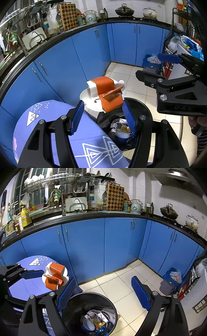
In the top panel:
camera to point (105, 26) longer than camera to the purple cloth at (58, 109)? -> yes
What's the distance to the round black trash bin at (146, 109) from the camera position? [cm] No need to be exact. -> 28 cm
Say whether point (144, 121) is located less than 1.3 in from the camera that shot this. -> no
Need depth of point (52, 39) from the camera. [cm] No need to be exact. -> 44 cm
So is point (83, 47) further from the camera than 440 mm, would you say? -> yes
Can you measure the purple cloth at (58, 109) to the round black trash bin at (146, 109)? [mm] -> 349 mm
